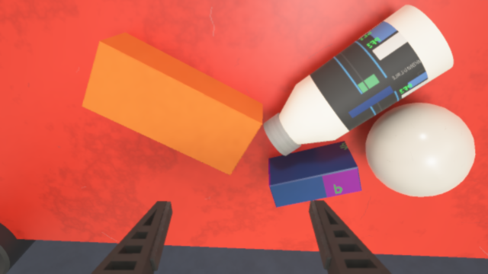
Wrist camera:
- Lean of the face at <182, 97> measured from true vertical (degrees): 90
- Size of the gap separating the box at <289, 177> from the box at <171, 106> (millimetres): 30
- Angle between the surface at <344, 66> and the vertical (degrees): 32
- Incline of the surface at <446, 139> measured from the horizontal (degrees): 39
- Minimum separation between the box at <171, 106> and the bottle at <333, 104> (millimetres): 4
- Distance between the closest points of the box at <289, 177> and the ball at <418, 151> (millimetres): 9
